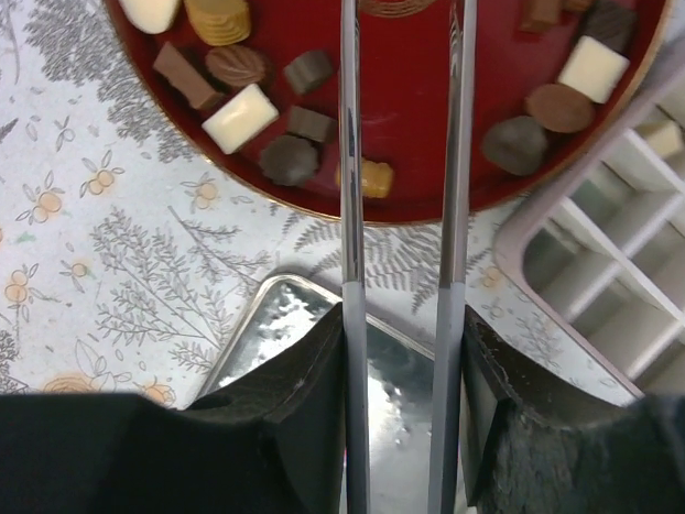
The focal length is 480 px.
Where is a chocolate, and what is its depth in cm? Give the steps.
Pixel: (170, 65)
Opposite edges: (159, 53), (212, 105)
Size in pixels = sqrt((212 - 159)^2 + (105 - 53)^2) = 74 px
True size ≈ 3.7 cm
Depth = focal length * true size / size in pixels = 480 * 3.7 / 74 = 24.0 cm
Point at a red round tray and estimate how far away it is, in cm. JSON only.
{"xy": [296, 10], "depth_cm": 26.2}
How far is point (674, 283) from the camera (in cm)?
26.6
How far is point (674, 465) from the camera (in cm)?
3.3
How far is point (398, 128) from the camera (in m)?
0.274
